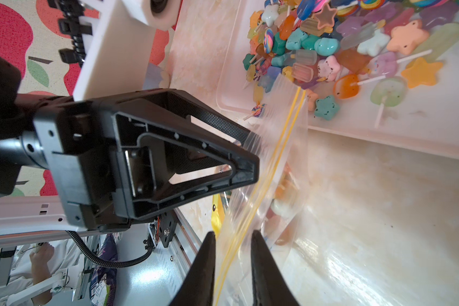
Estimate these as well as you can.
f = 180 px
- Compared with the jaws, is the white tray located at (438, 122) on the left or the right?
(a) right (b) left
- a
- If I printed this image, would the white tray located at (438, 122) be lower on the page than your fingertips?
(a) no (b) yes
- a
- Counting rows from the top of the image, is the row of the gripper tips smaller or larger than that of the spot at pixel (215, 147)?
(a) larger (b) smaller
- a
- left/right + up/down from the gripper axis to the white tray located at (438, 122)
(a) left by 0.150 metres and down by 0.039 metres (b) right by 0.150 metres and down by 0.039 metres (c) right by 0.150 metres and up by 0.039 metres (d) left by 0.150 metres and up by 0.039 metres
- c
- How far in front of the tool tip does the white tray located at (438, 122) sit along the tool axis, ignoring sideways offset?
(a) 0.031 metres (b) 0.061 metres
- b
